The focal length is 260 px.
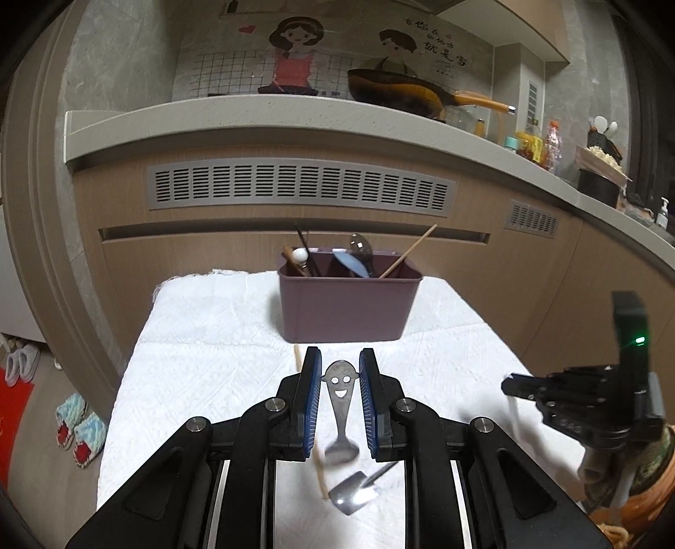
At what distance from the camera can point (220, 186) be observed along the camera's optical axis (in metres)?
0.383

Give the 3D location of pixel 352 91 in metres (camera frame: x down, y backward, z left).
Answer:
(-0.552, -0.589, -0.041)

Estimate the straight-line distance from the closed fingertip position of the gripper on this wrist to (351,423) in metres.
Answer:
0.168

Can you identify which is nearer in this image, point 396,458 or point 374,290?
point 396,458

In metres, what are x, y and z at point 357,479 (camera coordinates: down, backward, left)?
(0.183, -0.195, -0.017)

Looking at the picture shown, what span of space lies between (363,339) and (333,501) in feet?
0.750

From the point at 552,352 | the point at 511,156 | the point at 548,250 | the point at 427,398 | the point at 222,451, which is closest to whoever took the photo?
the point at 222,451

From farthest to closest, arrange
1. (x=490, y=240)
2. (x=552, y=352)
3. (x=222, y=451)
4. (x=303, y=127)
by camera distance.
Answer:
(x=552, y=352), (x=490, y=240), (x=303, y=127), (x=222, y=451)

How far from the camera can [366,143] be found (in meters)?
0.401

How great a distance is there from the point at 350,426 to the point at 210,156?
1.443 ft

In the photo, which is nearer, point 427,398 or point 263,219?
point 427,398

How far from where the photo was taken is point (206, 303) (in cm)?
39.1

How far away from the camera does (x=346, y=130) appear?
361 mm

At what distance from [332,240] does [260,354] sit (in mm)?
257

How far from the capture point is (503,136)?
2.776 feet

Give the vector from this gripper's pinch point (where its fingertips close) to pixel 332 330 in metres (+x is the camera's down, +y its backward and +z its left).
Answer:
(0.025, -0.216, 0.008)

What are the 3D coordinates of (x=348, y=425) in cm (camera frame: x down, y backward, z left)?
(15.0, -25.0, -1.1)

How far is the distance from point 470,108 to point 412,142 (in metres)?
0.878

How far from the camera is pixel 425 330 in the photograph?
40.3 cm

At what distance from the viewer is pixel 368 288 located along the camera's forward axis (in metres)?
0.319

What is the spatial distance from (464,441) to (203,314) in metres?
0.395

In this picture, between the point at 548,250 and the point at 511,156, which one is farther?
the point at 548,250

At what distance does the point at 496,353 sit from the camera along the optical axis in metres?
0.367

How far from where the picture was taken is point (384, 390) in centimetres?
8.8

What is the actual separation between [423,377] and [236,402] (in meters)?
0.237

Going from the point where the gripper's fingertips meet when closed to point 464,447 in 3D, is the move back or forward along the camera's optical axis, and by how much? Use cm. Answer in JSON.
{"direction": "back", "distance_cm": 6.8}

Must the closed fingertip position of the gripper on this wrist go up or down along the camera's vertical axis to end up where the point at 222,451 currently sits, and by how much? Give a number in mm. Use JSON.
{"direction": "down", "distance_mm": 18}
